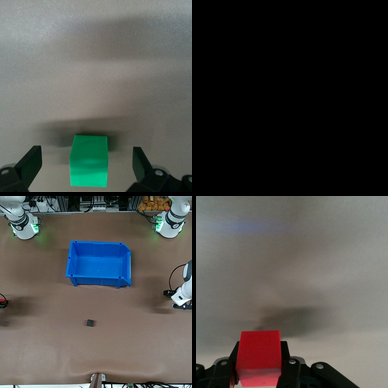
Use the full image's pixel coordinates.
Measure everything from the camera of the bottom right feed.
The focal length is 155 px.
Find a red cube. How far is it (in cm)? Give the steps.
Pixel: (259, 354)
Opposite edges: (236, 359), (281, 358)
Span in pixels = sqrt((281 - 236)^2 + (359 - 358)^2) = 45 px
Real span ≈ 3.6 cm
Depth = focal length * real span / span in pixels = 155 * 3.6 / 45 = 12.4 cm
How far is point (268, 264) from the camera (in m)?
0.120
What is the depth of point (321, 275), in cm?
12.0
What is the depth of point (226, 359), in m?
0.121
